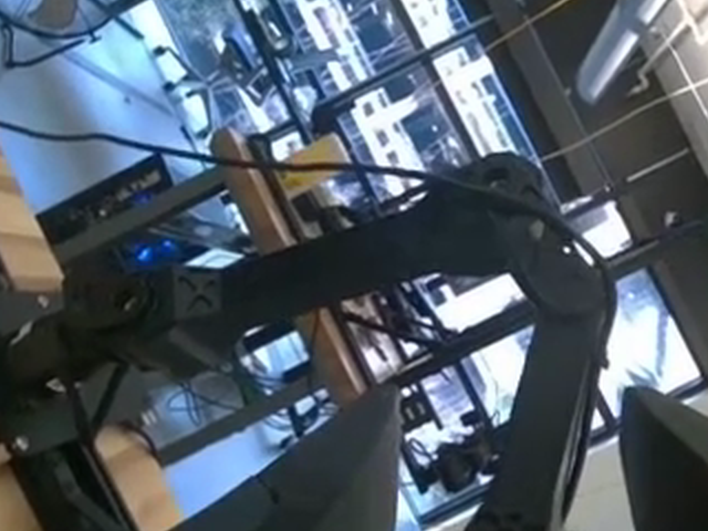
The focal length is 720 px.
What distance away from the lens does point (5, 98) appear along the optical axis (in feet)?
9.206

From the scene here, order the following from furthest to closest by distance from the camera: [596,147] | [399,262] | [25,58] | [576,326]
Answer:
1. [596,147]
2. [25,58]
3. [399,262]
4. [576,326]

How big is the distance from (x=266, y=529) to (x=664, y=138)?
5055mm

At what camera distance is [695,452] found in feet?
0.248

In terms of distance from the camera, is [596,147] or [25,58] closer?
[25,58]

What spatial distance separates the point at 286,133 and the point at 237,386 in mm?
2049

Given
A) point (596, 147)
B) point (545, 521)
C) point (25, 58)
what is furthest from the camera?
point (596, 147)

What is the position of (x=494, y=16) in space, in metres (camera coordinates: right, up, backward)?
(0.896, 1.576, -4.506)

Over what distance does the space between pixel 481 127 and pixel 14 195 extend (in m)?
3.985

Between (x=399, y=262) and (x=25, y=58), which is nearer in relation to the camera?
(x=399, y=262)

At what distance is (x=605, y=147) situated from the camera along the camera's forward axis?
4596 mm

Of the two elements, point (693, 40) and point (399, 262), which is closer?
point (399, 262)

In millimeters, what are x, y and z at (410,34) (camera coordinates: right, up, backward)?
(362, 1434, -4491)

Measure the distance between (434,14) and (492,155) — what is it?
4326 mm

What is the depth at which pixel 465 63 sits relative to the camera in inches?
176.60

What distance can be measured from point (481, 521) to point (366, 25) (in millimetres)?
4432

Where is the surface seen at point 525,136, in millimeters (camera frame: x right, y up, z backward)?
(1096, 825, -4490)

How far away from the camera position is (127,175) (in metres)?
2.518

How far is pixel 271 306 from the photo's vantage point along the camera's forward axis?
19.92 inches

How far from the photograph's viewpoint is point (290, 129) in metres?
4.483

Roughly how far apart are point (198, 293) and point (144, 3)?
4517 millimetres

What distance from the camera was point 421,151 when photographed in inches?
175.11

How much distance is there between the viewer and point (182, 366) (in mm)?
530
